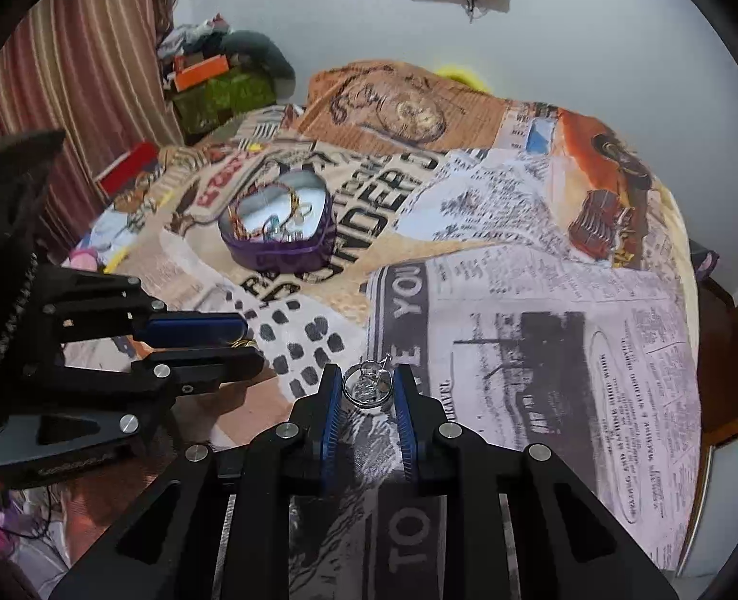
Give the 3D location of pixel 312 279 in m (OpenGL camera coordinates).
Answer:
(-0.042, 0.015, -0.221)

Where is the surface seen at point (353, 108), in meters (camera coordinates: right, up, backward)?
(-0.026, 0.346, -0.453)

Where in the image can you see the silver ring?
(369, 387)

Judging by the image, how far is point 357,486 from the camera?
0.335 ft

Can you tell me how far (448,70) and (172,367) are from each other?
143.1cm

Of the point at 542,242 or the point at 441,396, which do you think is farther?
the point at 542,242

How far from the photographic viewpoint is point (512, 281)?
167mm

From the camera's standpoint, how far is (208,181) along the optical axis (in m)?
0.302

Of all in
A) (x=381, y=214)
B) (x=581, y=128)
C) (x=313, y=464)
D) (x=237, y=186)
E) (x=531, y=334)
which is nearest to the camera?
(x=313, y=464)

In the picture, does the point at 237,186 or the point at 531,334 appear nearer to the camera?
the point at 531,334

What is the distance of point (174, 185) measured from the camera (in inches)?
26.01

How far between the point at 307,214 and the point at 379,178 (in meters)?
0.093

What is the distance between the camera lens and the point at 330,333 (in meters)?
0.150

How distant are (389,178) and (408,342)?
0.193 m

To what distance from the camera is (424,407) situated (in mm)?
91

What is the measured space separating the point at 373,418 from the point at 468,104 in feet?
2.134

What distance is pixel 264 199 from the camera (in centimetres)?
24.8

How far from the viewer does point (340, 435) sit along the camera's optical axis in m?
0.119
